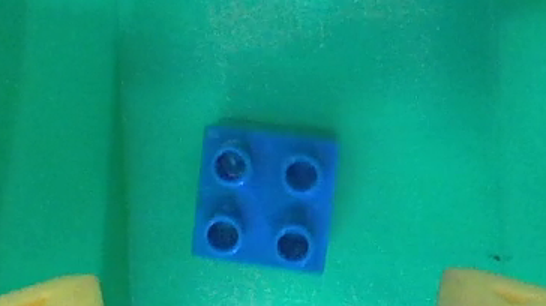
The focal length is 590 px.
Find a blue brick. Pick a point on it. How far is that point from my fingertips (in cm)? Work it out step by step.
Where the fingertips would meet: pixel (271, 300), depth ≈ 9.3 cm
Blue brick: pixel (267, 179), depth ≈ 13.4 cm
Forward = object depth - fingertip depth = 13.4 - 9.3 = 4.1 cm
Right of the fingertips ≈ 0.0 cm
Down from the fingertips ≈ -1.2 cm
Straight-line distance = √(forward² + right² + down²) = √(4.1² + 0.0² + (-1.2)²) = 4.3 cm
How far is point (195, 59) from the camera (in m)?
0.155
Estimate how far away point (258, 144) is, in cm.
13.4
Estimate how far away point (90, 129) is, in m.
0.137
